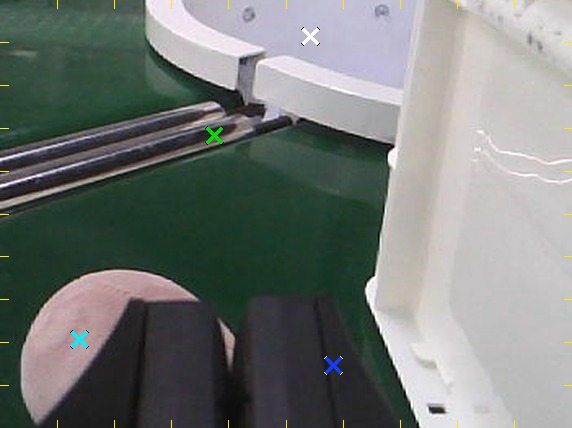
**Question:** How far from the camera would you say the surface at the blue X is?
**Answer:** ~10 centimeters

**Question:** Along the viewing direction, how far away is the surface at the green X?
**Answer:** ~62 centimeters

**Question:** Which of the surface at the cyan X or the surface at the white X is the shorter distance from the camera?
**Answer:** The surface at the cyan X

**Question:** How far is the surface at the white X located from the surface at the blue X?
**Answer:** ~105 centimeters

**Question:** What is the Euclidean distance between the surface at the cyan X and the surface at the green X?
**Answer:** ~33 centimeters

